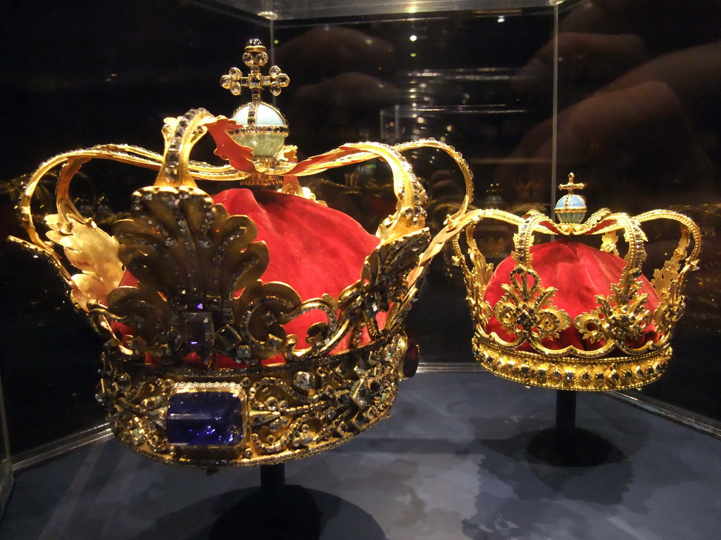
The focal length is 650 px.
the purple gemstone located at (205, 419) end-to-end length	0.041 m
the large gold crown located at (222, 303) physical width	0.236 m
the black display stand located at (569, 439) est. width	0.070 m
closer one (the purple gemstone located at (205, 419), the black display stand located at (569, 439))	the purple gemstone
